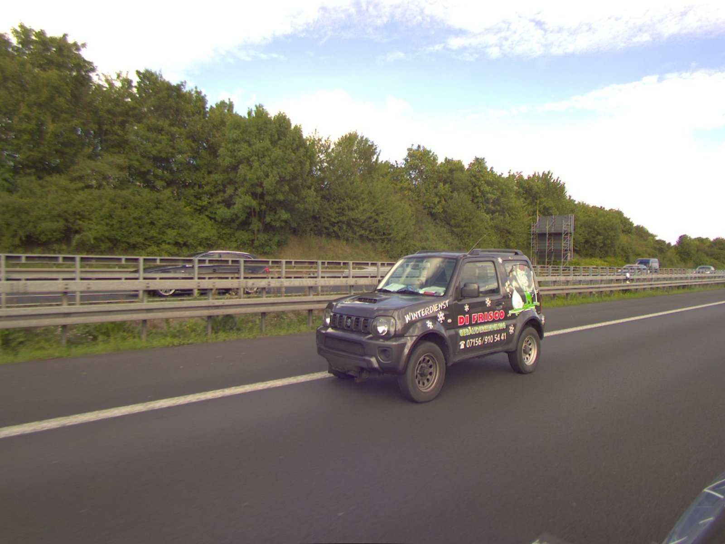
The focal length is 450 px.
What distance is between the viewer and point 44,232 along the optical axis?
24055 mm

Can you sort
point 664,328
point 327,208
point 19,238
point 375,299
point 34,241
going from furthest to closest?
point 327,208 > point 34,241 > point 19,238 > point 664,328 > point 375,299

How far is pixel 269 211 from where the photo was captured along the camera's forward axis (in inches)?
1306

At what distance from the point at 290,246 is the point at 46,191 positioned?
16517mm

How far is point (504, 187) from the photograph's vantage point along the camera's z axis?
2298 inches

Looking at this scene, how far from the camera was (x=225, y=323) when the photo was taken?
10082 mm

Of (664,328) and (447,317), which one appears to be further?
(664,328)

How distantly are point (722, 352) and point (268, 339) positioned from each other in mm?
8463

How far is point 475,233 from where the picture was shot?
50.3 metres

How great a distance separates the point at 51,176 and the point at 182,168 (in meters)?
7.75

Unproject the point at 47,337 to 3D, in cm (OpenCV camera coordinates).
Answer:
(-552, 111, 783)

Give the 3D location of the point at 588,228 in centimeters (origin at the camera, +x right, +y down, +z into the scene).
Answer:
(3700, -689, 7403)

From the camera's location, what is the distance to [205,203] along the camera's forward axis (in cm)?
3153

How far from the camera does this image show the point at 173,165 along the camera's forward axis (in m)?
29.9

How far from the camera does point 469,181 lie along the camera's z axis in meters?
54.2

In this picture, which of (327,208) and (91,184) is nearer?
(91,184)

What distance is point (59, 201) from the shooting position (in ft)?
82.8

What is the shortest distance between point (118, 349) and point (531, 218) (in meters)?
56.0

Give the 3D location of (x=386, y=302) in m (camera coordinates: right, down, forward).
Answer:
(0.30, 0.36, 5.54)

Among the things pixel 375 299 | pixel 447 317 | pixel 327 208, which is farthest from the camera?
pixel 327 208

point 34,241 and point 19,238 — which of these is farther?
point 34,241

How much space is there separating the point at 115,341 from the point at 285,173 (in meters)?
23.6

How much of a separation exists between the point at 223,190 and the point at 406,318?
31480 mm
